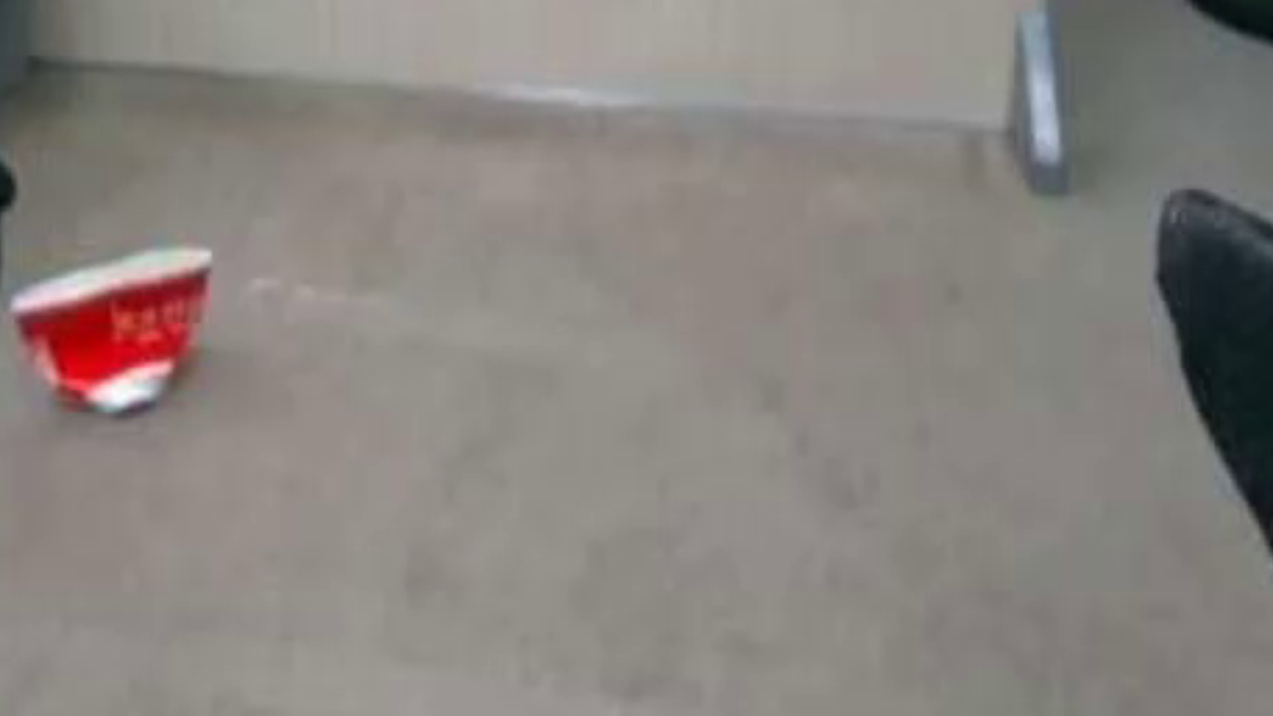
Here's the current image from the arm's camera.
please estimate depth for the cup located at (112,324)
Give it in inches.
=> 42.4 in.
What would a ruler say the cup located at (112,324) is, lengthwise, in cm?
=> 13.4 cm.
